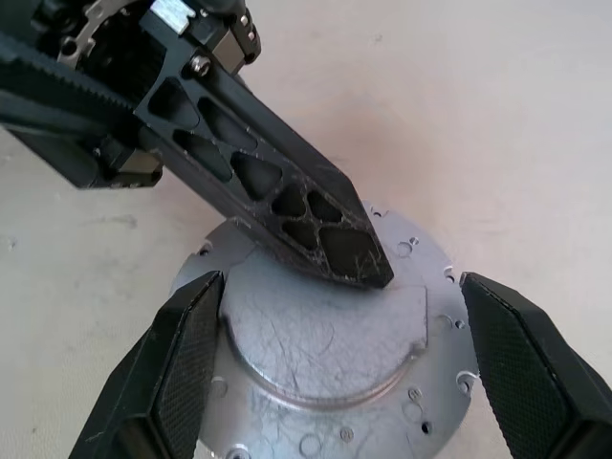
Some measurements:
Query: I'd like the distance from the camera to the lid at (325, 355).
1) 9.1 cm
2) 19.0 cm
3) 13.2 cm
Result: 1) 9.1 cm
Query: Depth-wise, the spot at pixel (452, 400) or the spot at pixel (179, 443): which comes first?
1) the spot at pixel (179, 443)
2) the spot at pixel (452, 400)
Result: 1) the spot at pixel (179, 443)
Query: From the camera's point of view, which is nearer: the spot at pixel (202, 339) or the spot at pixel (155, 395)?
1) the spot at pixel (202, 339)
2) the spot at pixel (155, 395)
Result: 2) the spot at pixel (155, 395)
